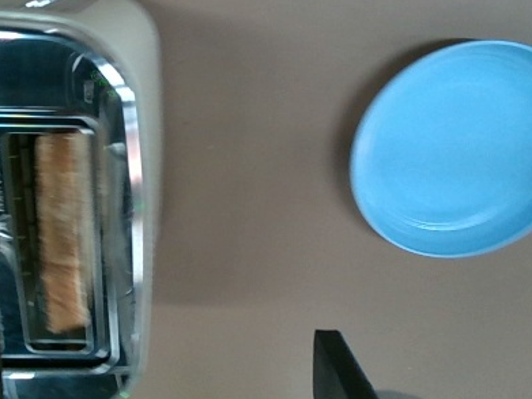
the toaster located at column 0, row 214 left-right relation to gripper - left
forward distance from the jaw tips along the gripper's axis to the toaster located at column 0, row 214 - 115 millimeters
